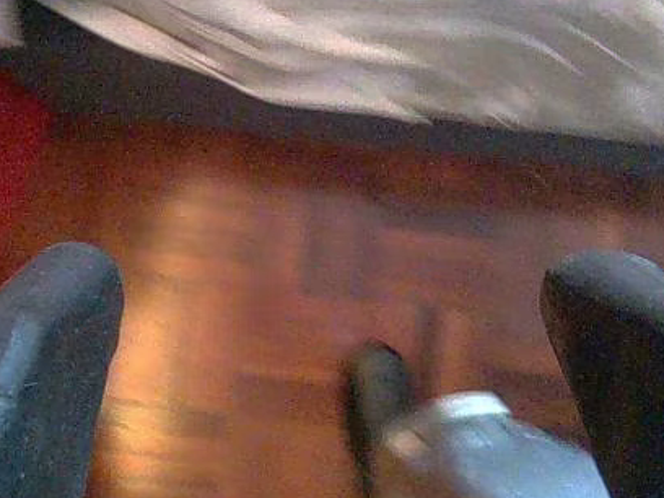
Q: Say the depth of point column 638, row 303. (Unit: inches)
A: 3.2 in
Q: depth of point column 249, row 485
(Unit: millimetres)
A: 631 mm
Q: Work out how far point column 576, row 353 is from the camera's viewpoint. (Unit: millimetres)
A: 95 mm
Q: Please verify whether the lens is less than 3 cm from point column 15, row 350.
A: no
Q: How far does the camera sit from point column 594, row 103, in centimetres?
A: 46.0 cm
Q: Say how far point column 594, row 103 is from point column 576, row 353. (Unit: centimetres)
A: 41.0 cm
